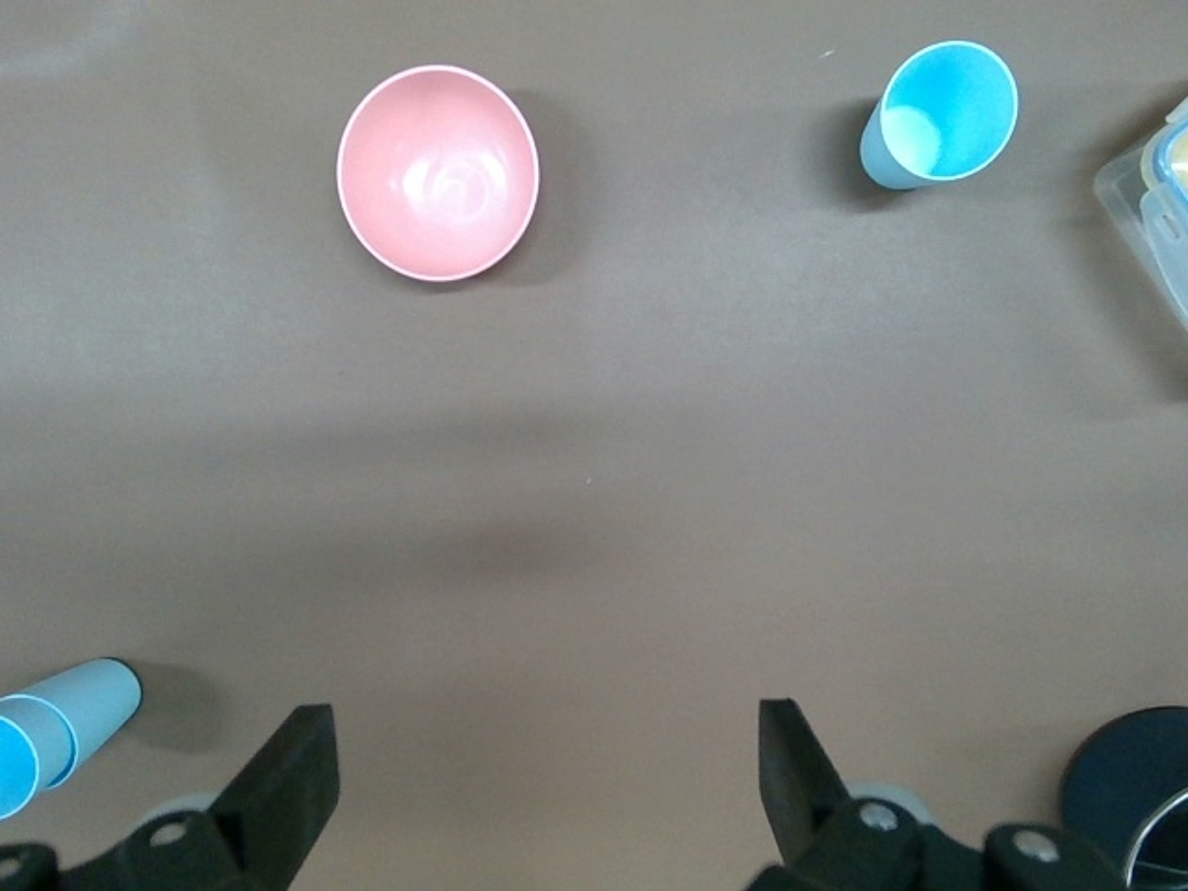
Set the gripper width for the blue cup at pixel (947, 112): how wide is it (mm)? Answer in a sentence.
To grasp the blue cup at pixel (947, 112), the gripper must open about 80 millimetres.
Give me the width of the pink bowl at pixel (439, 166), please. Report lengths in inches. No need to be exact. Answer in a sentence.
The breadth of the pink bowl at pixel (439, 166) is about 5 inches.
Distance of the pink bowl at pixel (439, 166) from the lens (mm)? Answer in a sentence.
Seen from the camera, the pink bowl at pixel (439, 166) lies at a depth of 493 millimetres.
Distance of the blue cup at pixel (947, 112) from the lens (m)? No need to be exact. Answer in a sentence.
From where the picture was taken, the blue cup at pixel (947, 112) is about 0.46 metres away.
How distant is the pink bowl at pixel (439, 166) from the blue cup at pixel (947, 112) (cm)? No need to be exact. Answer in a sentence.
The estimated distance from the pink bowl at pixel (439, 166) to the blue cup at pixel (947, 112) is 34 centimetres.
